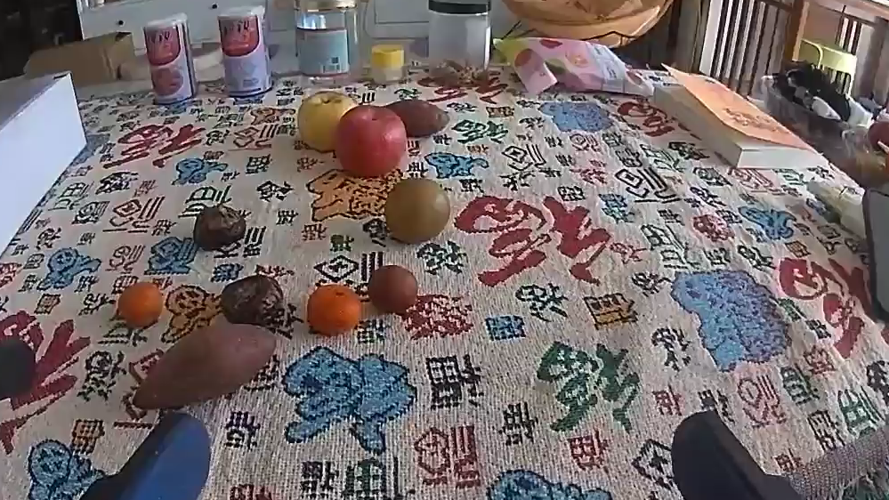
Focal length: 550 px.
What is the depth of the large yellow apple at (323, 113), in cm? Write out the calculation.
Real size ≈ 6.5 cm
Opposite edges: (306, 145), (337, 90)
Size in pixels = √((337 - 306)² + (145 - 90)²) = 63 px
Distance from the camera = focal length × real size / size in pixels = 550 × 6.5 / 63 = 56.7 cm
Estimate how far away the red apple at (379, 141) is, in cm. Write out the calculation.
Real size ≈ 6.5 cm
Opposite edges: (335, 141), (407, 141)
Size in pixels = 407 - 335 = 72 px
Distance from the camera = focal length × real size / size in pixels = 550 × 6.5 / 72 = 49.7 cm
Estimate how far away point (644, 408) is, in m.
0.28
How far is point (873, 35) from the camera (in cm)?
221.4
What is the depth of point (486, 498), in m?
0.24
